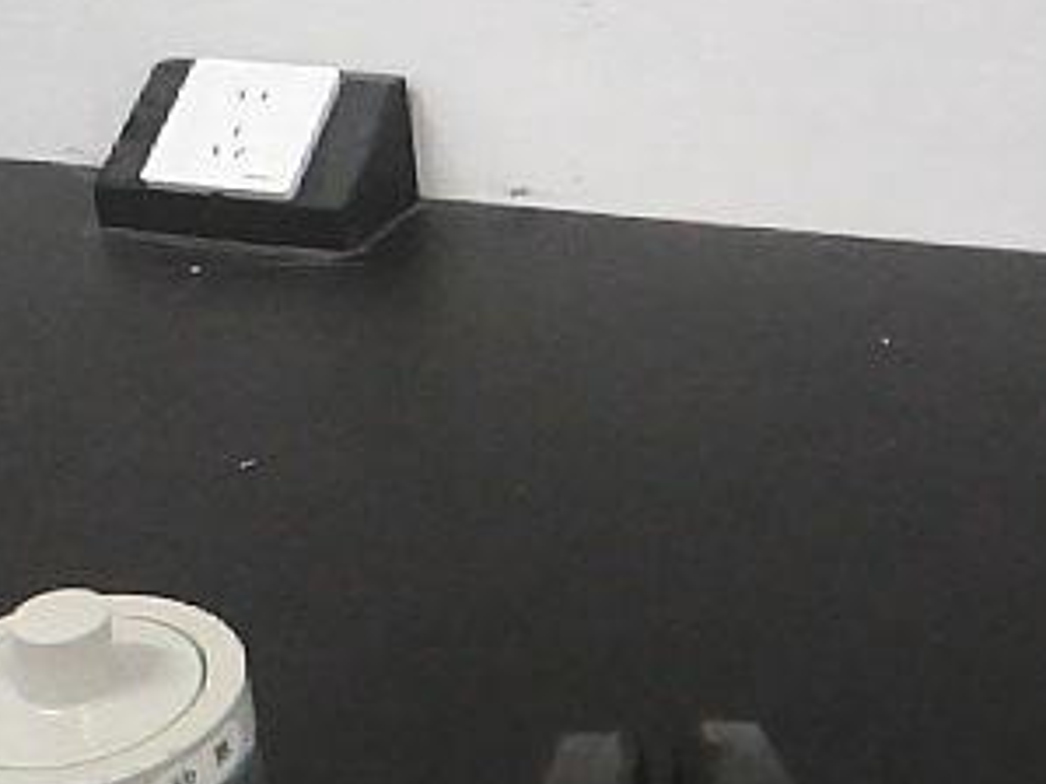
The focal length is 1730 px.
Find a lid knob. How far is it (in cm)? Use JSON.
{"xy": [64, 628], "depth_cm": 40.2}
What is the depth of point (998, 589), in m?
0.597
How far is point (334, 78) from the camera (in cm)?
92.0
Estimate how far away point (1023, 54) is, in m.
0.832
